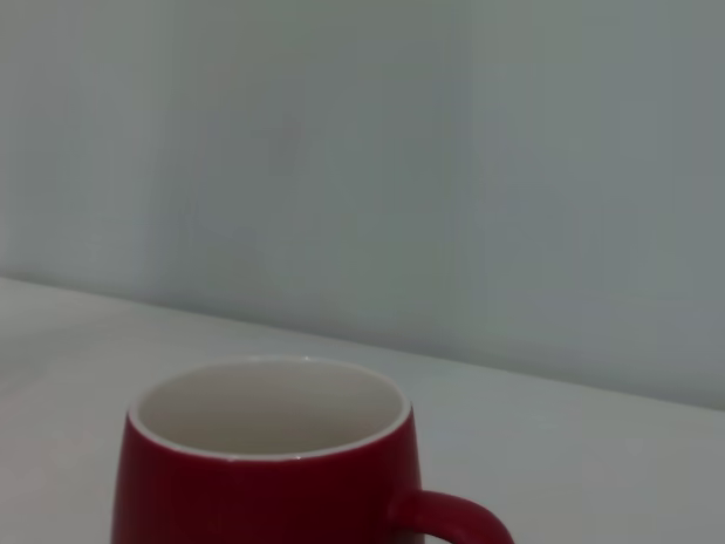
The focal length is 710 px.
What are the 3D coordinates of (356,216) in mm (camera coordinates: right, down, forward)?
(-5, -44, 554)

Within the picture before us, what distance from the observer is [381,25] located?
1.664ft

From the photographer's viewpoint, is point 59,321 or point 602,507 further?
point 59,321

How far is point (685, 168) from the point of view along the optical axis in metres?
0.457

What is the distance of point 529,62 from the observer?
0.476 meters

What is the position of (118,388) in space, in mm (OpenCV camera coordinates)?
(-165, 79, 484)

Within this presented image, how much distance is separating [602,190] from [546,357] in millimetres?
128

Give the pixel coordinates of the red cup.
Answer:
[264,475]

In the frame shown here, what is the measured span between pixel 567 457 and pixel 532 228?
16.7 centimetres

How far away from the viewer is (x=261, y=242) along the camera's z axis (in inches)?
23.30

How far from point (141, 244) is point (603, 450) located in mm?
425

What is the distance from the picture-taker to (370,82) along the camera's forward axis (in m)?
0.523

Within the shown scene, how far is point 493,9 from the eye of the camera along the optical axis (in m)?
0.473

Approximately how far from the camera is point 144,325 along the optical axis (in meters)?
0.608

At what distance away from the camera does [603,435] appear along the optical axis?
0.438 m

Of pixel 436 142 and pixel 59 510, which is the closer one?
pixel 59 510

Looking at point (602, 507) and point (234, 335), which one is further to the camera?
point (234, 335)

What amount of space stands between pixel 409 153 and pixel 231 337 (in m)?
0.215
